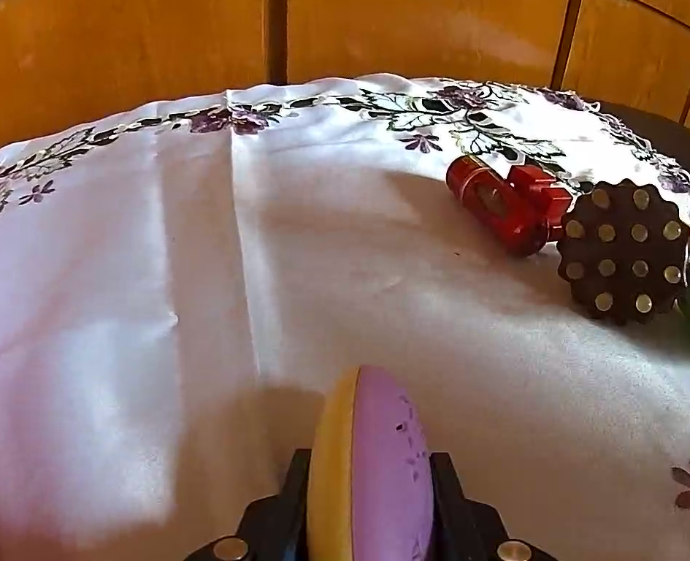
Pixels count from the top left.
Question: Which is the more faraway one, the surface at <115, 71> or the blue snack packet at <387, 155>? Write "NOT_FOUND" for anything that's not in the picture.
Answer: NOT_FOUND

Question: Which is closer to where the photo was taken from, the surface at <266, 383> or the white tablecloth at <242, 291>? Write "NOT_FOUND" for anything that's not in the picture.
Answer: Looks like the surface at <266, 383>.

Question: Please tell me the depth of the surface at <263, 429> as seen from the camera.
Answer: The depth is 12.8 cm.

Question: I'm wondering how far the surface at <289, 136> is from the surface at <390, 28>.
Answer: Close to 25.5 cm.

